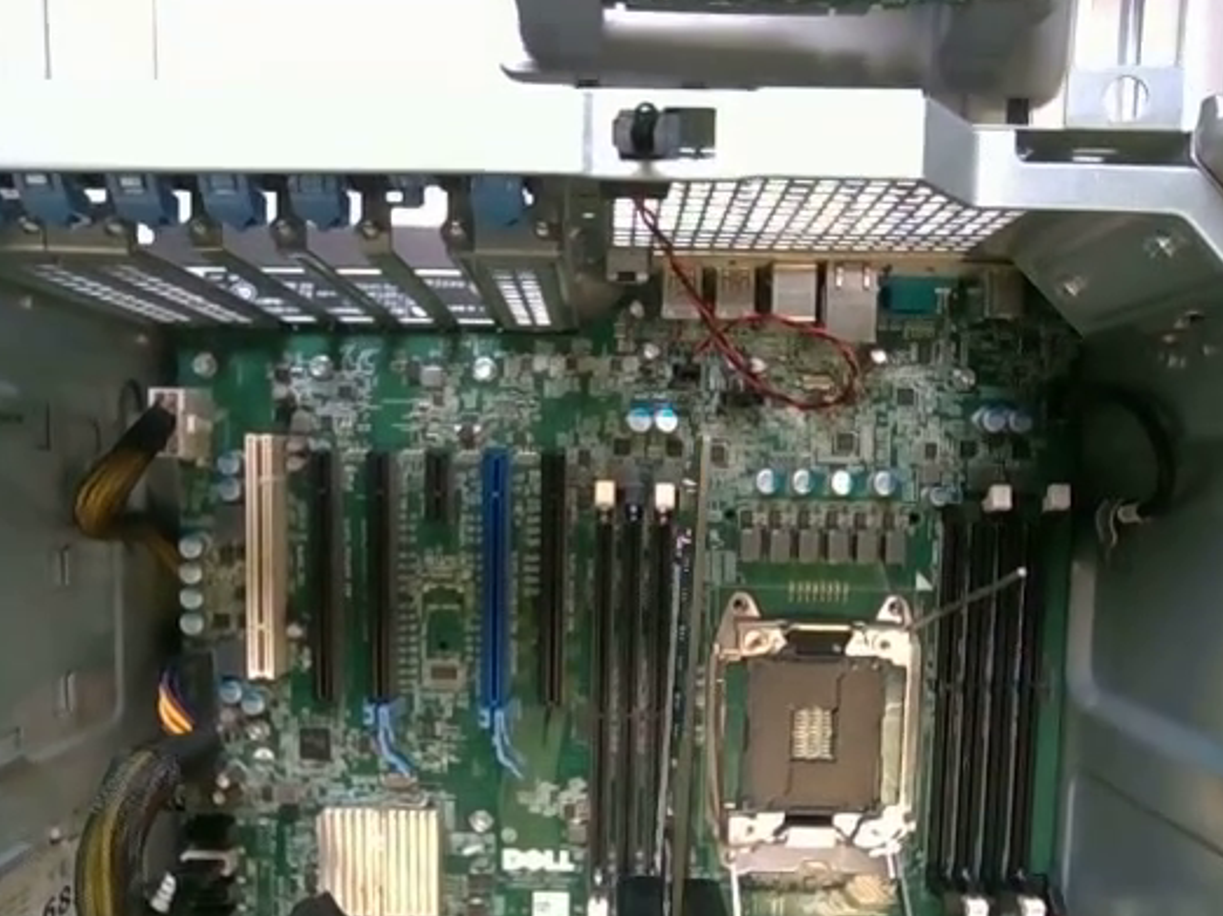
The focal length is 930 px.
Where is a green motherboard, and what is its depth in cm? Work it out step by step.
Position in the image: (516, 542)
Opposite edges: (220, 688), (950, 644)
Size in pixels = √((950 - 220)² + (688 - 644)²) = 731 px
Physical size ≈ 26.5 cm
Depth = focal length · physical size / size in pixels = 930 · 26.5 / 731 = 33.7 cm
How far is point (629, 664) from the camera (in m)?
0.335
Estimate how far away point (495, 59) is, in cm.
34.1
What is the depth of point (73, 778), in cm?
28.5
